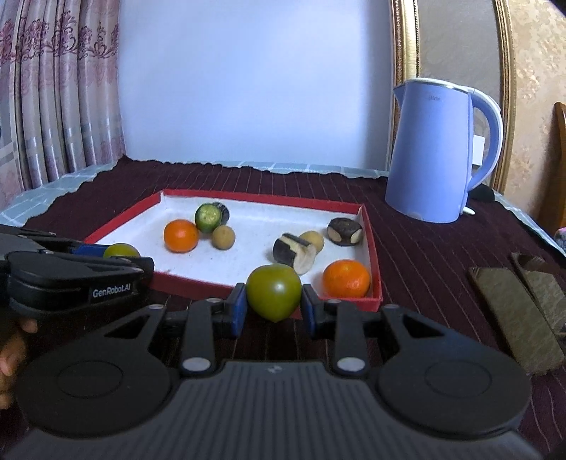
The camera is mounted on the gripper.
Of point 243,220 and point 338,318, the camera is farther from point 243,220.
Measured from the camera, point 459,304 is 210 mm away.
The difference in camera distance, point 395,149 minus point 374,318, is 338 mm.
